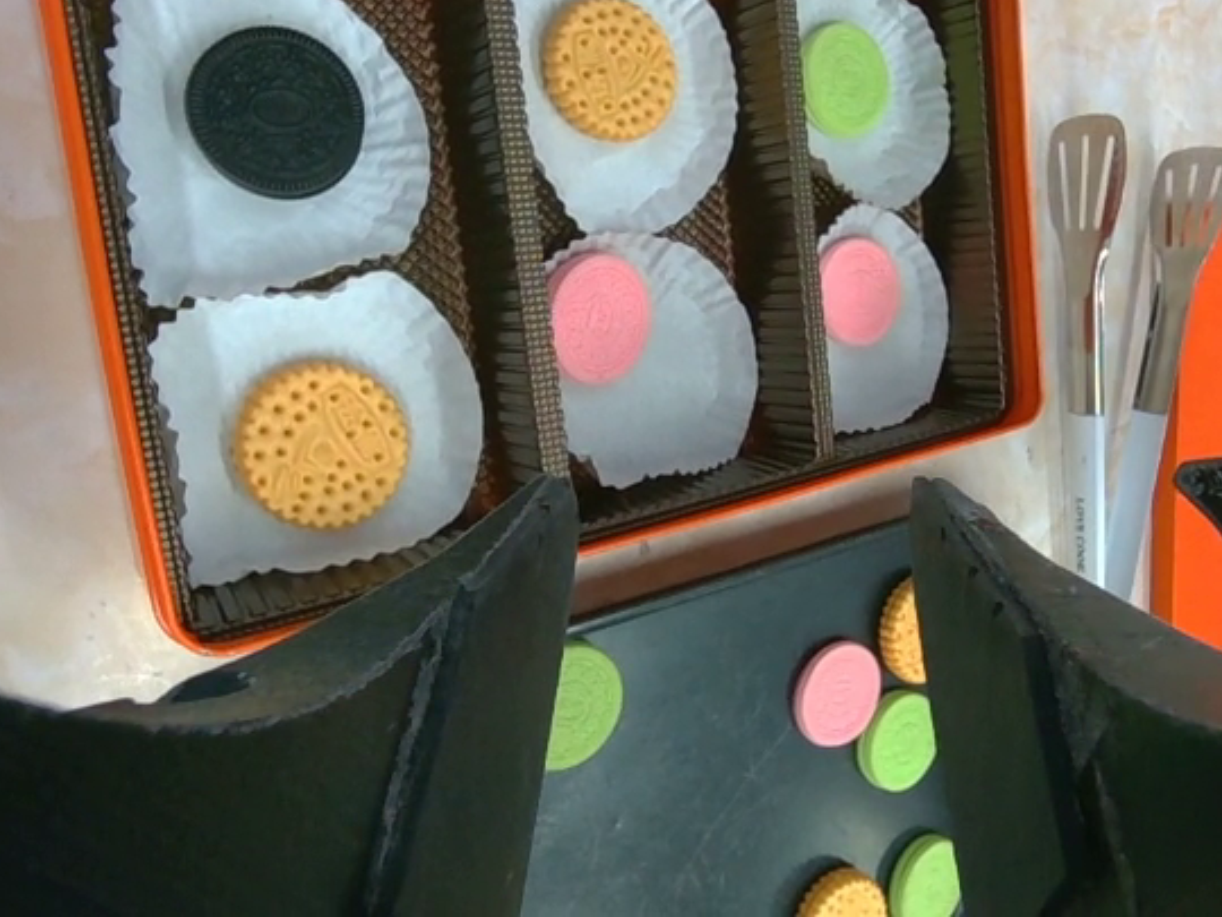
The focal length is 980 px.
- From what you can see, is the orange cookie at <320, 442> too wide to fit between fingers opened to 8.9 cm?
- nope
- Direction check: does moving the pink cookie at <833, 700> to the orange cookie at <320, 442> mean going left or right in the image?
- left
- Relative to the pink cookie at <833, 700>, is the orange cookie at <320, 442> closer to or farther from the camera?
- closer
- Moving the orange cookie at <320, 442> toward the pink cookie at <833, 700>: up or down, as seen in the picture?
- down
